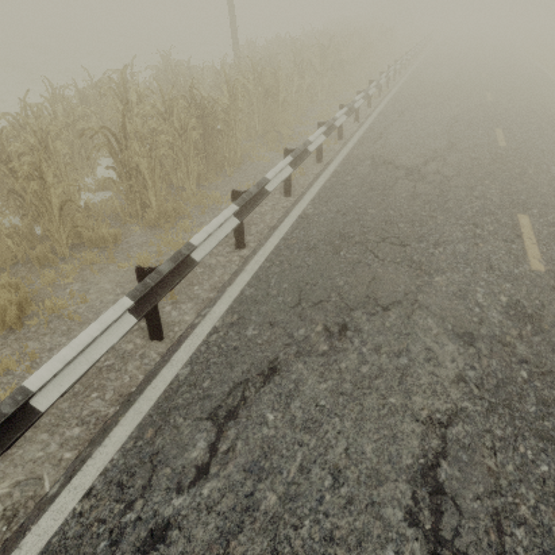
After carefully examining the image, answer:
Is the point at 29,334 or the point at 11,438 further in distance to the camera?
the point at 29,334

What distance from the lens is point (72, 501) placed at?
3.37 metres

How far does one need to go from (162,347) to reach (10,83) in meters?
20.1

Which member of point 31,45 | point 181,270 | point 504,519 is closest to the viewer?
point 504,519

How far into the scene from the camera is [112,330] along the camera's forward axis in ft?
12.6

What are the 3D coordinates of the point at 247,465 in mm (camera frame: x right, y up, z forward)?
(-189, -1377, 3413)

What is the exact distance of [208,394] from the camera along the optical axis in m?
4.02

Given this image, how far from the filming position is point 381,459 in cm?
332

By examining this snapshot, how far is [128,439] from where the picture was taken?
12.3ft

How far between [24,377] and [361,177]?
617cm

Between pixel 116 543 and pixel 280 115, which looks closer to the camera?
pixel 116 543

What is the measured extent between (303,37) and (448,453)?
26765 millimetres

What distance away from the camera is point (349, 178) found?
27.0 ft

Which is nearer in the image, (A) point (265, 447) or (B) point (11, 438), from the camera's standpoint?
(B) point (11, 438)

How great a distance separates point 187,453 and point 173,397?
1.98 ft

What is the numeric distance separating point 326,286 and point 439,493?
2.65 m

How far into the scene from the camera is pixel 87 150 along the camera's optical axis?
9249mm

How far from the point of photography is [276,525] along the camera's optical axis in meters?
3.03

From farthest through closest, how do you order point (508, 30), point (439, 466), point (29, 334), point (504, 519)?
point (508, 30)
point (29, 334)
point (439, 466)
point (504, 519)

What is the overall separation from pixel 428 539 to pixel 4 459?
10.7 ft

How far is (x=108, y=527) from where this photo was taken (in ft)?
10.4

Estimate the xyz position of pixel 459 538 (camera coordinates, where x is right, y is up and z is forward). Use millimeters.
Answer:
(1198, -1677, 2819)

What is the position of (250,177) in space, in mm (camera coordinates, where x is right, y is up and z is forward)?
(-501, 2072, 8830)
